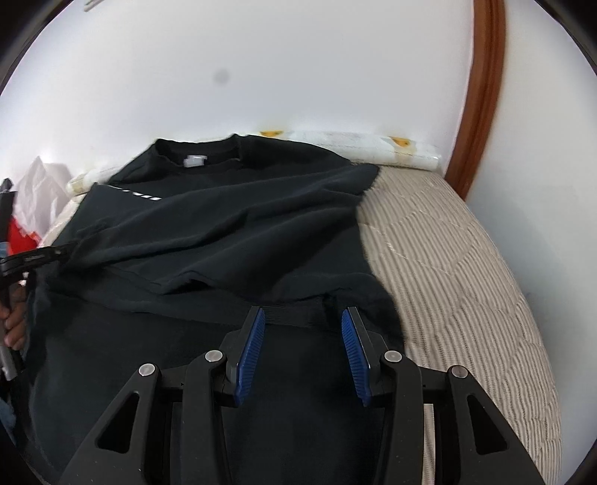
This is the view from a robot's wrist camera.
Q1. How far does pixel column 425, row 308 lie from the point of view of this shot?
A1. 8.3 inches

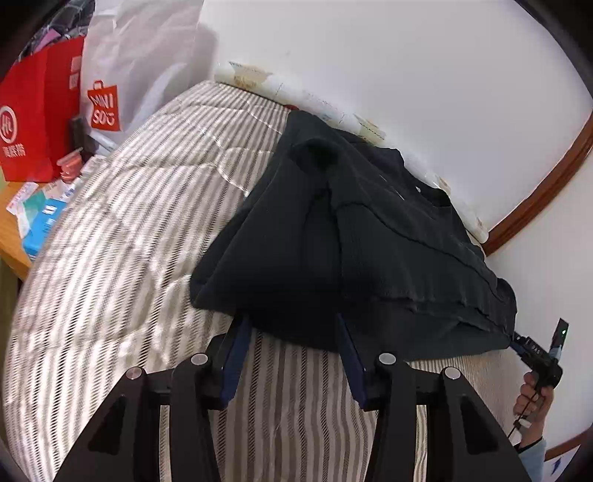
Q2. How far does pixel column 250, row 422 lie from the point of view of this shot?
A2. 3.8 inches

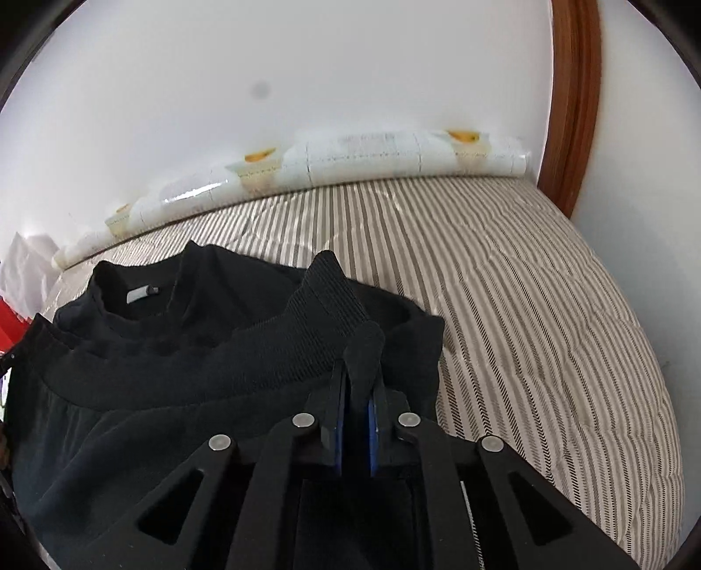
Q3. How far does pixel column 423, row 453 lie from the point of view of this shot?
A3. 2.5 inches

